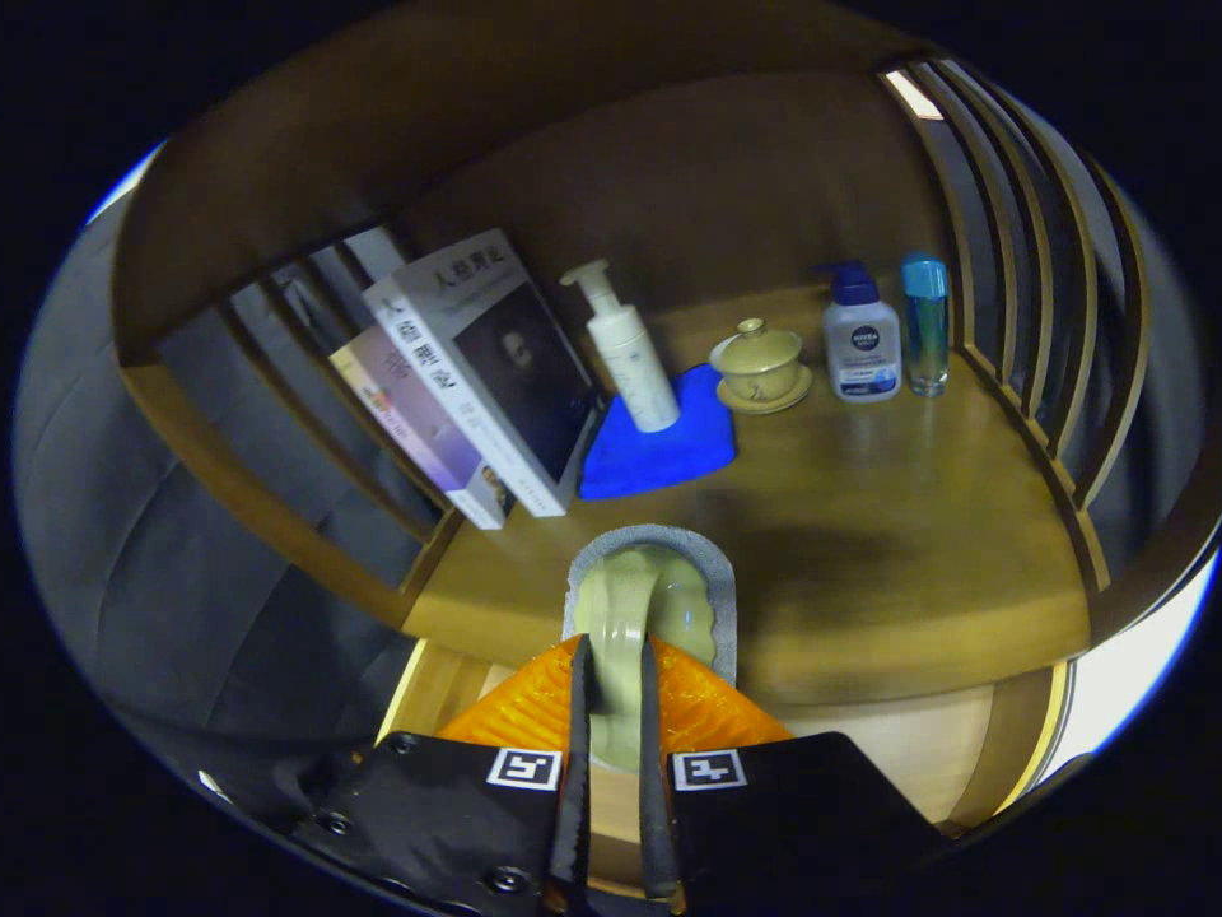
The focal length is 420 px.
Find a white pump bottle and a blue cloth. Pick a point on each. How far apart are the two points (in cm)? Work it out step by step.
White pump bottle: pixel (618, 333), depth ≈ 31.8 cm
Blue cloth: pixel (640, 462), depth ≈ 34.8 cm
Difference in the image plane ≈ 12.1 cm
Depth difference = 34.8 − 31.8 = 3.0 cm
Straight-line distance = √(difference in the image plane² + depth difference²) = √(12.1² + 3.0²) = 12.5 cm
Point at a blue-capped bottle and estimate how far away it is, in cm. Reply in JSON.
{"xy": [923, 269], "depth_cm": 20.4}
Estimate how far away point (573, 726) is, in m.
0.080
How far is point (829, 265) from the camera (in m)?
0.300
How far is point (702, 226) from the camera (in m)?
0.307
